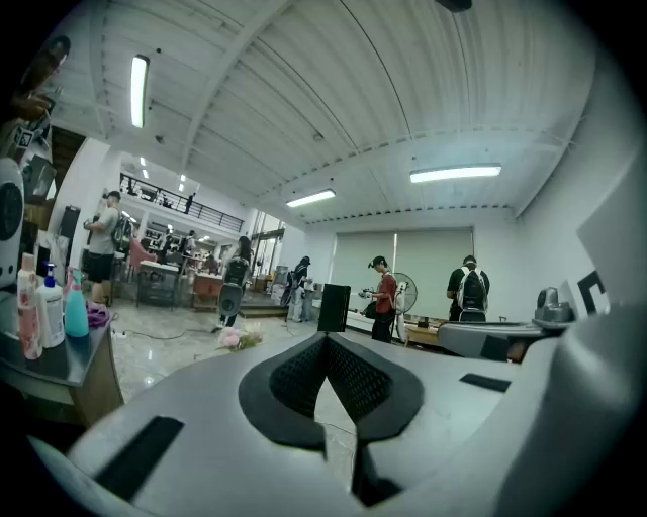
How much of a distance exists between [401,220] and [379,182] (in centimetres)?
131.9

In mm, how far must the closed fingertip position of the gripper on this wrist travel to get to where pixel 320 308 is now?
2342

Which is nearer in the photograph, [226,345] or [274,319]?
[226,345]

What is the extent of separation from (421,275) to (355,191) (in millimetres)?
2308

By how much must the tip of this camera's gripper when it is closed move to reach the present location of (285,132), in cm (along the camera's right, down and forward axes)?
(-51.9, -169.7, 153.3)

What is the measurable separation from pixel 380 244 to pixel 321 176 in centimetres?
223.1

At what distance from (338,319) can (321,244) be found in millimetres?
2720

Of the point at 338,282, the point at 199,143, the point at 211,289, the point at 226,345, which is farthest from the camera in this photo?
the point at 338,282

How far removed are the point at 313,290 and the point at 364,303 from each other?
1.310 meters

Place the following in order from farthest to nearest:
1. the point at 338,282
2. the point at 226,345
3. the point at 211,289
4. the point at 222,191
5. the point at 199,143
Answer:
the point at 338,282 → the point at 222,191 → the point at 211,289 → the point at 199,143 → the point at 226,345

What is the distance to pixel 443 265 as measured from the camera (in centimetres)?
284.1

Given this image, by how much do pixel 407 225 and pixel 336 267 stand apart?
7.113 ft

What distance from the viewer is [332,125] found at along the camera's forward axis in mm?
1479

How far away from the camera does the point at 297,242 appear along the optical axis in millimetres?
5114

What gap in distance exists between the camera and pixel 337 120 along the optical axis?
1400 millimetres

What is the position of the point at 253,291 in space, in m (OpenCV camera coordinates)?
(-2.511, 1.185, 5.029)

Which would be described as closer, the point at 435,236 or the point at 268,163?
the point at 268,163

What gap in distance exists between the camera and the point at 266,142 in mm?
1834

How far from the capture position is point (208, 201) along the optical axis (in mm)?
4700

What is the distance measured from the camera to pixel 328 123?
4.772ft

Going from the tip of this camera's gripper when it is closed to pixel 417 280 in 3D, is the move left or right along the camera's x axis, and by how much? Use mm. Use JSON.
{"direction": "right", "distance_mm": 2058}

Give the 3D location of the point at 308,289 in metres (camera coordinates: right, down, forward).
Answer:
(-0.392, 0.785, 3.727)

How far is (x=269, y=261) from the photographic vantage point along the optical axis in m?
5.464

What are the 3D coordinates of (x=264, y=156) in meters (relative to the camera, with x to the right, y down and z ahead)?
(-0.977, -1.656, 2.119)

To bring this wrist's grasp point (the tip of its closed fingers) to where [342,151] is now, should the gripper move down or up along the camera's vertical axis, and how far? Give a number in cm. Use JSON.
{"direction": "up", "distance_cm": 153.9}

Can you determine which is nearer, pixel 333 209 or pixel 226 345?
pixel 226 345

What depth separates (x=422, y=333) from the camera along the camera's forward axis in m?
2.279
